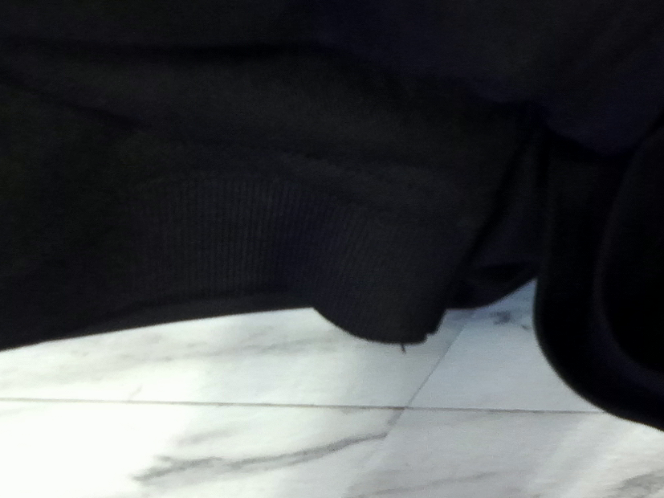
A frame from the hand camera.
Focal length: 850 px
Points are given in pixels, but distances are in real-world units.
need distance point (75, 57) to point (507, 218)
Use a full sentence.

Point (507, 218) lies at a distance from point (75, 57) of about 81 millimeters.

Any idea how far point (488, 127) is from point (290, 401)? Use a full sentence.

The vector from point (488, 127) to point (290, 401) has a length of 107 millimeters.

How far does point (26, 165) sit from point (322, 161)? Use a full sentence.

Point (26, 165) lies at a distance from point (322, 161) of about 45 millimeters.

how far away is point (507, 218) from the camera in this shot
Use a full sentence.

Seen from the camera, point (507, 218) lies at a depth of 164 millimeters.

